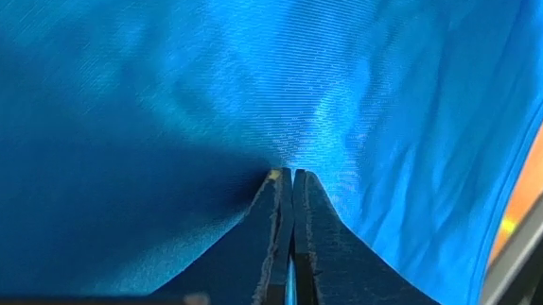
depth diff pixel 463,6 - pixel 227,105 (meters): 0.046
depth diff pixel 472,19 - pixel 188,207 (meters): 0.045
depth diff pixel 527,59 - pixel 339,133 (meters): 0.049
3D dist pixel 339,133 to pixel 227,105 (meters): 0.042
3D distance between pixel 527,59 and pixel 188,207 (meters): 0.137
